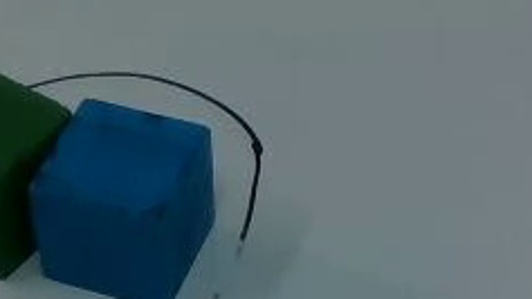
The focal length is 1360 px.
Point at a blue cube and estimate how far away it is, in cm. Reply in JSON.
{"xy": [124, 207], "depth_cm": 45.2}
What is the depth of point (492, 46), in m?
0.584
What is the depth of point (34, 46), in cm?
59.4
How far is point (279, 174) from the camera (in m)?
0.537
